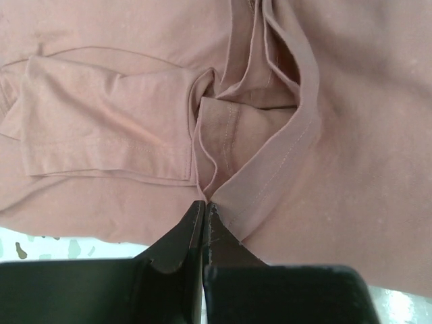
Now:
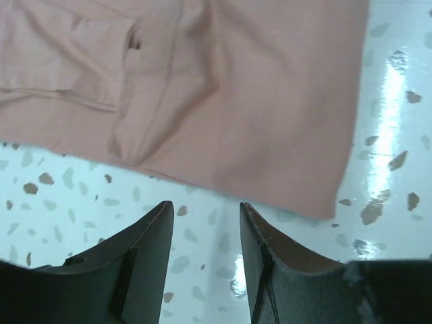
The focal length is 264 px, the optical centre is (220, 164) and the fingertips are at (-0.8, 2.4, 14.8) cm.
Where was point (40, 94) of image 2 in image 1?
[80, 174]
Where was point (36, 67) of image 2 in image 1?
[70, 144]
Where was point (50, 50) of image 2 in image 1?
[84, 120]
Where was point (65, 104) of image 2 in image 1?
[112, 182]
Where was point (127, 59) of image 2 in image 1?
[195, 120]
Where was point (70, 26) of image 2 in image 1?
[104, 86]
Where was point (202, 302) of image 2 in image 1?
out of view
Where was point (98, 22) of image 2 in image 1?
[139, 77]
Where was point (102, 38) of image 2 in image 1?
[150, 96]
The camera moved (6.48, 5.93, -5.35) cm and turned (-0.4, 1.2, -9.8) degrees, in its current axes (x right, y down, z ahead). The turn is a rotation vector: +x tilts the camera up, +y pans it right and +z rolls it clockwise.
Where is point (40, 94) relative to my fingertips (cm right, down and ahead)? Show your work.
Match in image 1: (80, 174)
Lens distortion: small
Corrected for the turn = (80, 174) rotated by (0.4, -1.2, 9.8) degrees = (73, 148)
Parallax in y = 148 - 94 = 54 px
Pixels from centre = 148 - 164 = -16 px
Depth = (focal length · move down - pixels from centre · move ahead) / parallax = (264 · 5.93 - (-16) · (-5.35)) / 54 = (1565.52 - 85.6) / 54 = 1479.92 / 54 = 27.4 cm
Right of the camera ≈ -18.9 cm
Down from the camera ≈ -7.4 cm
From the fingertips = (right, down, depth) - fingertips = (-18.9, -7.4, 27.4) - (-0.8, 2.4, 14.8) = (-18.1, -9.8, 12.6) cm
Would the fingertips close on that exact spot? no
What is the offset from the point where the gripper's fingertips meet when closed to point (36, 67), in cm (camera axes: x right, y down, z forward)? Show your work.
Match in image 1: (70, 144)
Lens distortion: small
Corrected for the turn = (70, 144) rotated by (0.4, -1.2, 9.8) degrees = (68, 116)
Parallax in y = 116 - 67 = 49 px
Pixels from centre = 116 - 164 = -48 px
Depth = (focal length · move down - pixels from centre · move ahead) / parallax = (264 · 5.93 - (-48) · (-5.35)) / 49 = (1565.52 - 256.8) / 49 = 1308.72 / 49 = 26.7 cm
Right of the camera ≈ -18.9 cm
Down from the camera ≈ -9.9 cm
From the fingertips = (right, down, depth) - fingertips = (-18.9, -9.9, 26.7) - (-0.8, 2.4, 14.8) = (-18.1, -12.3, 11.9) cm
Would the fingertips close on that exact spot? no
